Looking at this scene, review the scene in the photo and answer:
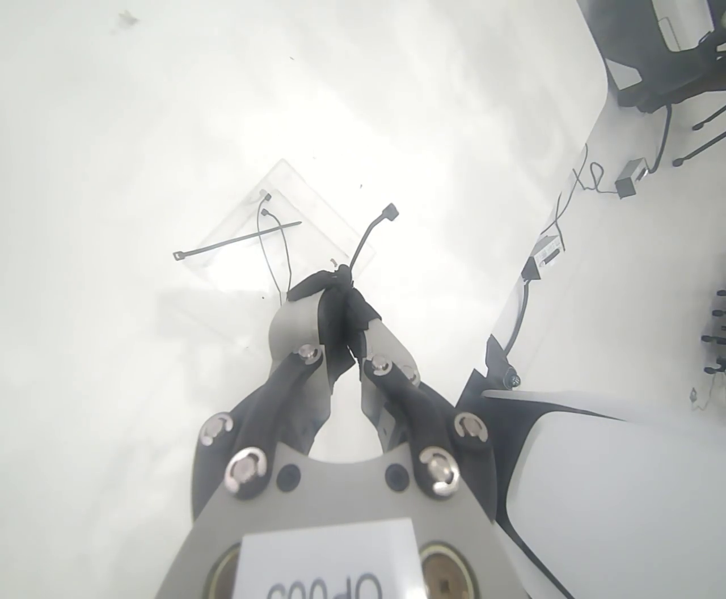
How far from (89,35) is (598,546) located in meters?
0.523

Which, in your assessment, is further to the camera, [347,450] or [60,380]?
[347,450]

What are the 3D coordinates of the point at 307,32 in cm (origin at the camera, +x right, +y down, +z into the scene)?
(-3.5, -22.5, 21.4)

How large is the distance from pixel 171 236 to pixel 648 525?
1.346 feet

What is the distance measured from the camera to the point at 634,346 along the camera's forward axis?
1.805 m

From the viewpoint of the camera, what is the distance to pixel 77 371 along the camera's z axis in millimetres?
161

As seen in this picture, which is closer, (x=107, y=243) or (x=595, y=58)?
(x=107, y=243)

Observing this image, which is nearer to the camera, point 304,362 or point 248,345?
point 304,362

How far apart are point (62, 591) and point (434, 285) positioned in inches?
14.07

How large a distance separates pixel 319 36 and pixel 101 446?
35.5 cm

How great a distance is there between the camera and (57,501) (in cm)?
15.9

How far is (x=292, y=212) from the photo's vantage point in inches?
8.33

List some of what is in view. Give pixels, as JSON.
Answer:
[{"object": "clear flat tray", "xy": [317, 199]}, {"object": "black zip tie", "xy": [389, 212]}]

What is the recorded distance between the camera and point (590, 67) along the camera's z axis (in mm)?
375

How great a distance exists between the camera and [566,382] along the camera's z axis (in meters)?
1.502

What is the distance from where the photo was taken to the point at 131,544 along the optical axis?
0.568 ft

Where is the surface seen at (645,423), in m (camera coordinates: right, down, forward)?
(0.277, 0.117, 0.236)

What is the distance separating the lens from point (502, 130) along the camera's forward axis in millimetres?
306
